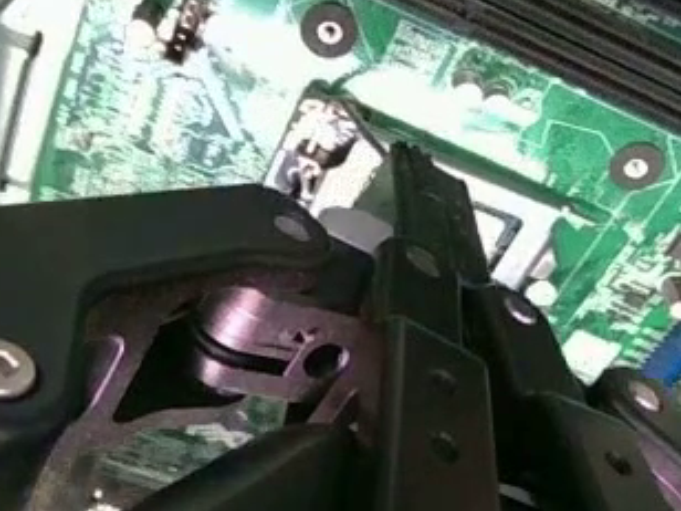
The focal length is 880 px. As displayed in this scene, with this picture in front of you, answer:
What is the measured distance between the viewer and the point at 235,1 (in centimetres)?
18.0

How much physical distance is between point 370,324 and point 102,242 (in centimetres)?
3.5

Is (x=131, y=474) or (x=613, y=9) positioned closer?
(x=613, y=9)

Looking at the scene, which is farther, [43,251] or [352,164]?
[352,164]

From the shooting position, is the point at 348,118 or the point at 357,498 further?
the point at 348,118

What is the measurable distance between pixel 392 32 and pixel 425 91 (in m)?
0.015

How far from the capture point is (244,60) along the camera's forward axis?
18.7 cm

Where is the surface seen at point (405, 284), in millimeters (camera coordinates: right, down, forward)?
(9, 4, 120)

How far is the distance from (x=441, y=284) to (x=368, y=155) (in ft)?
0.242

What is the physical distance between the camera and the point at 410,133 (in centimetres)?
19.5

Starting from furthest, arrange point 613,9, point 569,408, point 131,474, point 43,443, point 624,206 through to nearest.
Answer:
point 131,474, point 624,206, point 613,9, point 569,408, point 43,443

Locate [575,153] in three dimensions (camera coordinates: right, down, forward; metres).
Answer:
(0.053, -0.023, 0.195)

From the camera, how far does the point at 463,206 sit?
0.157 m

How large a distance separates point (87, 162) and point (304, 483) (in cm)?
13.8

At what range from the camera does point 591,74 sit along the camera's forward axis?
18.0 centimetres

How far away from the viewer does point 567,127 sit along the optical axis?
0.630 feet

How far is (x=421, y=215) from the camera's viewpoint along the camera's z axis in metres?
0.144

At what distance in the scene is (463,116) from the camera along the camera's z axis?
7.55 inches

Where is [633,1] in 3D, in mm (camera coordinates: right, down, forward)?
(58, -50, 173)

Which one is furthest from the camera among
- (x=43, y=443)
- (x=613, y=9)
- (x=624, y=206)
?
(x=624, y=206)

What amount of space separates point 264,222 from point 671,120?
109 mm

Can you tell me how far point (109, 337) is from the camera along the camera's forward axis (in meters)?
0.098
